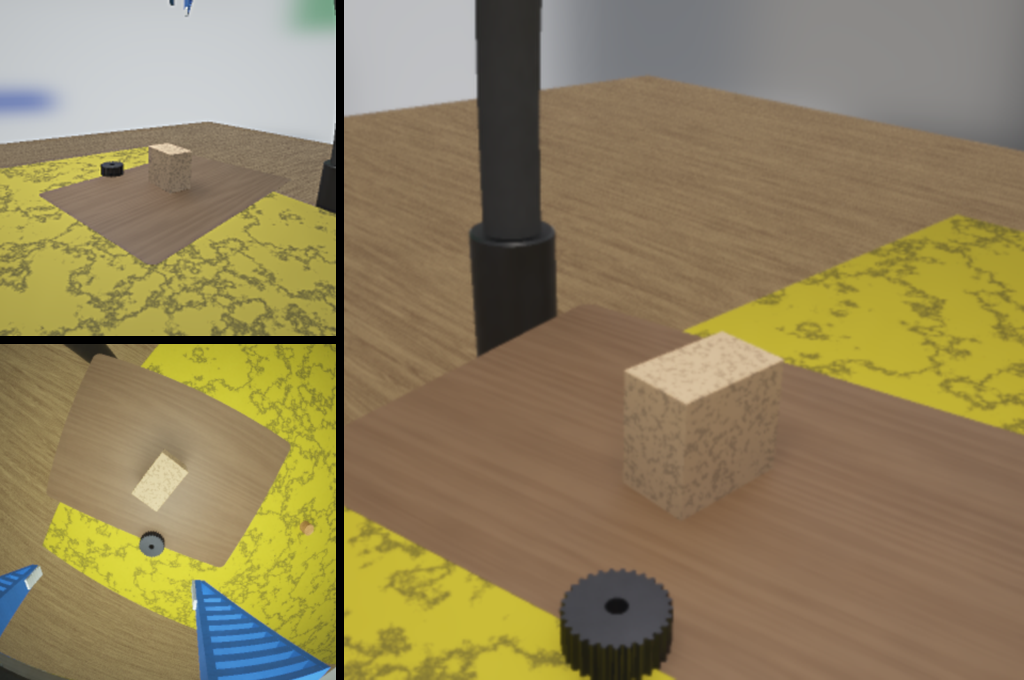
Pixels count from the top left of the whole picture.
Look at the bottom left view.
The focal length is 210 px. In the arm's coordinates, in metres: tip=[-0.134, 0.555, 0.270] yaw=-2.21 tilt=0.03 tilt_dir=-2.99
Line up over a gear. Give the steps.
Gear: at (152, 548)
Where the gripper would land: (154, 474)
Gap right in the picture ≈ -0.011 m
Gap up in the picture ≈ -0.171 m
Picture right, in the arm's axes = (cos(yaw), sin(yaw)) = (cos(-2.21), sin(-2.21)) = (-0.597, -0.803)
Picture up, in the arm's axes = (-sin(yaw), cos(yaw)) = (0.803, -0.597)
Move = gap right * picture right + gap up * picture up = -0.011 * (-0.597, -0.803) + (-0.171) * (0.803, -0.597) = (-0.131, 0.111) m
Goal = tip + move = (-0.134, 0.555) + (-0.131, 0.111) = (-0.265, 0.666) m
Distance to move = sqrt((-0.131)^2 + 0.111^2) = 0.172 m
Lined up already (within 0.02 m)? 0.172 >= 0.02, so no
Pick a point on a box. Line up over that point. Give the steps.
Box: at (160, 479)
Where the gripper would land: (154, 474)
Gap right in the picture ≈ 0.010 m
Gap up in the picture ≈ -0.009 m
Picture right, in the arm's axes = (cos(yaw), sin(yaw)) = (cos(-2.21), sin(-2.21)) = (-0.597, -0.803)
Picture up, in the arm's axes = (-sin(yaw), cos(yaw)) = (0.803, -0.597)
Move = gap right * picture right + gap up * picture up = 0.010 * (-0.597, -0.803) + (-0.009) * (0.803, -0.597) = (-0.013, -0.003) m
Goal = tip + move = (-0.134, 0.555) + (-0.013, -0.003) = (-0.147, 0.552) m
Distance to move = sqrt((-0.013)^2 + (-0.003)^2) = 0.013 m
Lined up already (within 0.02 m)? 0.013 < 0.02, so yes
